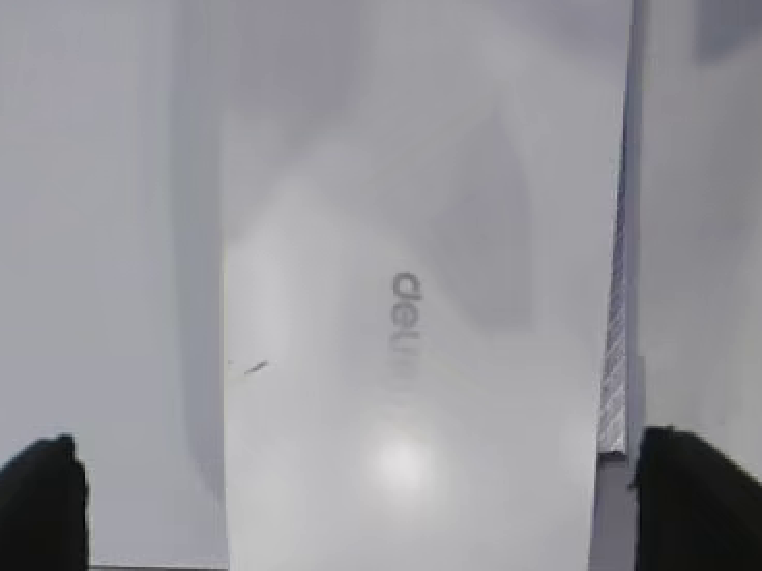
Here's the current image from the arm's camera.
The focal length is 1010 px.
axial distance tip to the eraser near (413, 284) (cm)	4.3
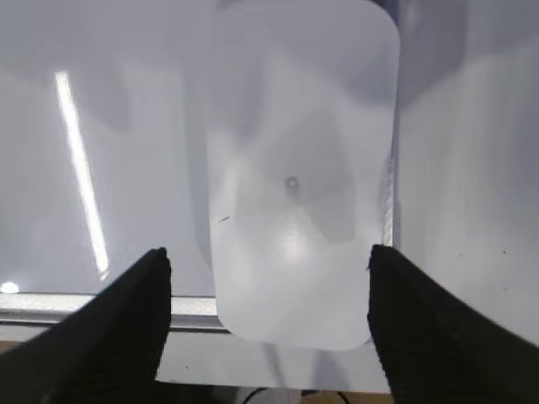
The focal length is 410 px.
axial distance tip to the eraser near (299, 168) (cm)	2.6
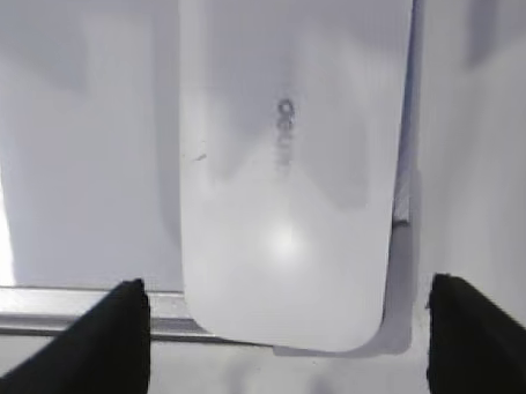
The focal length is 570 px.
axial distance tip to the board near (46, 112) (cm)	9.8
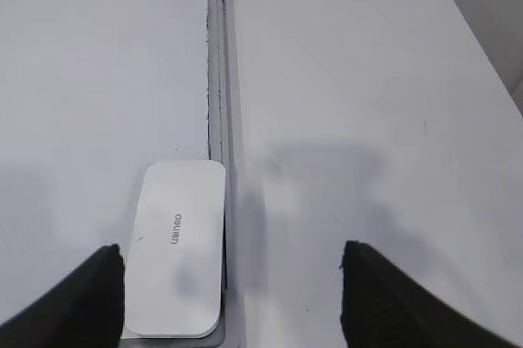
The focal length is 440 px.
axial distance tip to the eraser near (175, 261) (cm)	13.4
